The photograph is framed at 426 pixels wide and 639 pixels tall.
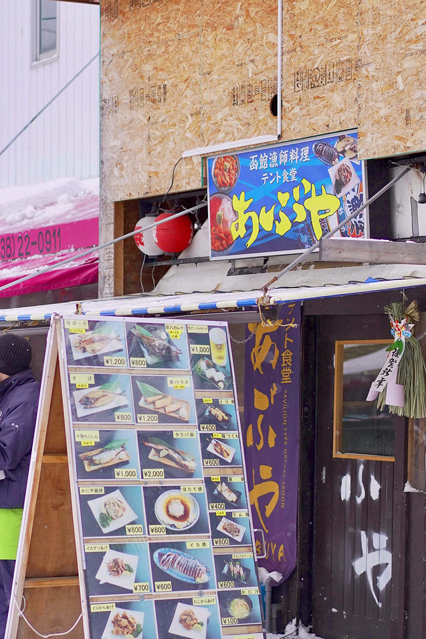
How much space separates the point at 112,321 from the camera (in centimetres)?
621

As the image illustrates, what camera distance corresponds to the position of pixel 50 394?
247 inches

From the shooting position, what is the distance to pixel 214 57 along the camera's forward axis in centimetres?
929

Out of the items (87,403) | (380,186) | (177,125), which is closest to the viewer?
(87,403)

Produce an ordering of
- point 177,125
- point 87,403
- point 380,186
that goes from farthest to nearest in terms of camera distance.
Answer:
1. point 177,125
2. point 380,186
3. point 87,403

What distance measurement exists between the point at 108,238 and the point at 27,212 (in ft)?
8.44

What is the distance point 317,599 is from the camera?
907 cm

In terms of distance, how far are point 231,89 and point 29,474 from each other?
398 cm

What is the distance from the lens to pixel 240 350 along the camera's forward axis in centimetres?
979

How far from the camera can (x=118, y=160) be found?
1039cm

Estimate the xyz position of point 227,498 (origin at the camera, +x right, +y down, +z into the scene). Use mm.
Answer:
(76, 955, 6251)

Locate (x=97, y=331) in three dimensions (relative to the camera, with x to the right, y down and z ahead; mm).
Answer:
(-609, 61, 6164)

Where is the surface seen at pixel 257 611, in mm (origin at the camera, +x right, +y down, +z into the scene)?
(231, 1519, 6104)

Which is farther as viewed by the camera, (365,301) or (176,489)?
(365,301)

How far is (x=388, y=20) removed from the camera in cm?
777

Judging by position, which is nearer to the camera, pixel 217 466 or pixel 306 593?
pixel 217 466

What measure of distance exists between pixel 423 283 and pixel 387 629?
3.07 meters

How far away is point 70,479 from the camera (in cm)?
606

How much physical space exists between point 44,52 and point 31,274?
192 inches

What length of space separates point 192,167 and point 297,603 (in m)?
3.58

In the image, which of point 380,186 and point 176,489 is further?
point 380,186

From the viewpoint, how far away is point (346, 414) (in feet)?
29.1

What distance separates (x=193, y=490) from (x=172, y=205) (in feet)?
15.0
